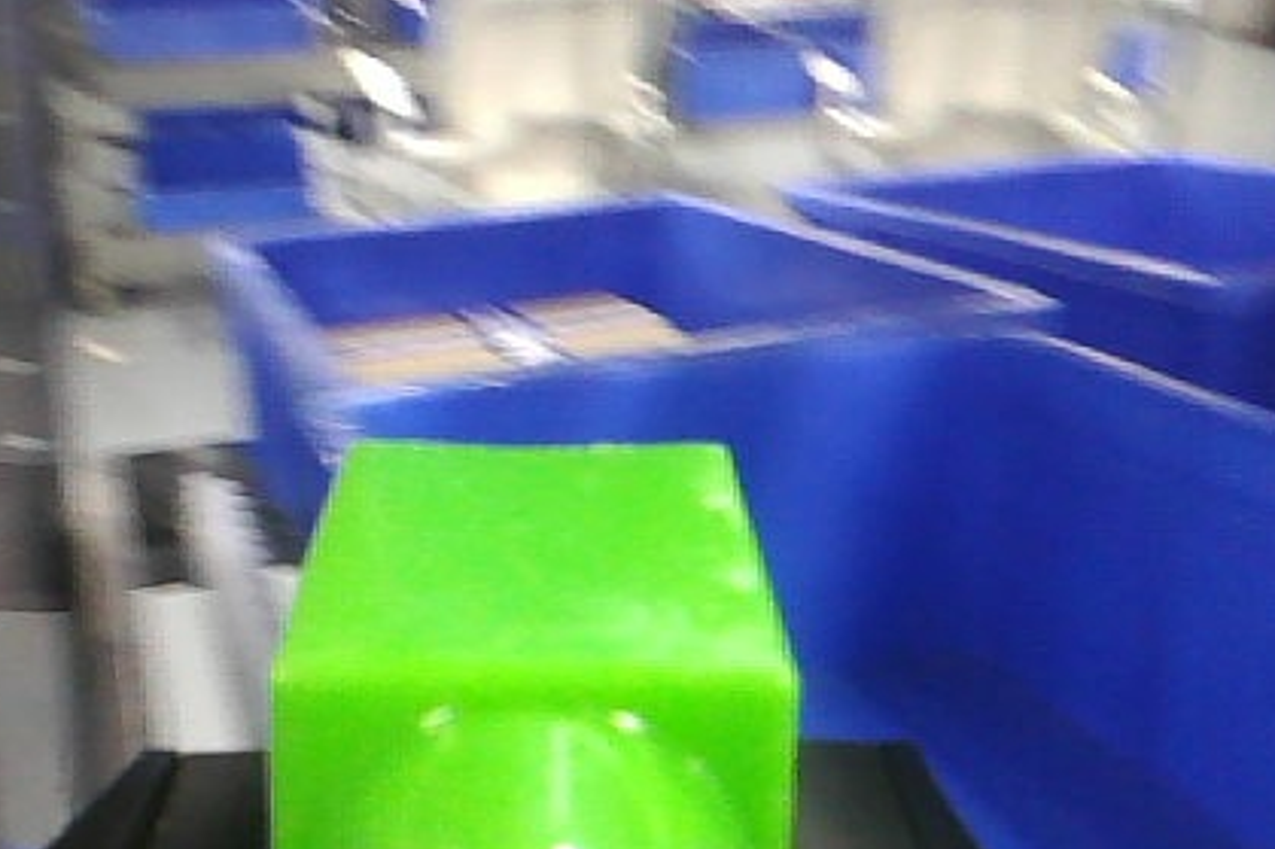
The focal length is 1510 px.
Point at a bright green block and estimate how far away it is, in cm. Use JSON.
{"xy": [530, 789], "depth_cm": 8.5}
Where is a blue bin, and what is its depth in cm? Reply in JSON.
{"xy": [1145, 576], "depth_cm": 58.6}
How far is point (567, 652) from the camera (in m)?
0.090
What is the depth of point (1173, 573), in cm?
57.0
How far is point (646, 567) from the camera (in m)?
0.101
